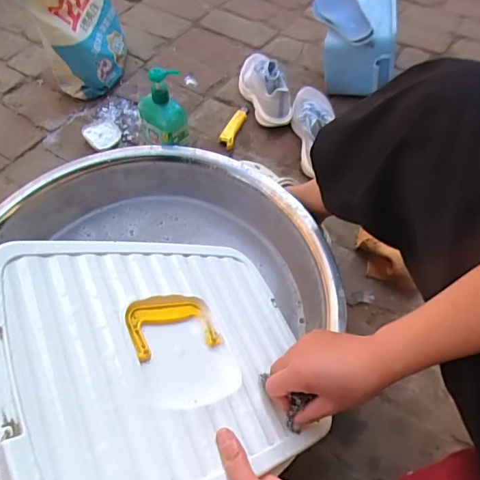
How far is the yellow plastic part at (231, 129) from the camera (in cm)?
106.5
